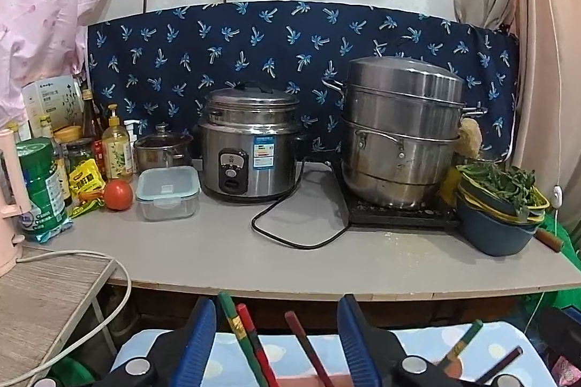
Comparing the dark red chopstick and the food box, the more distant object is the food box.
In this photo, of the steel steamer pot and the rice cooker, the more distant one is the rice cooker.
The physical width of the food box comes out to 14.6 centimeters.
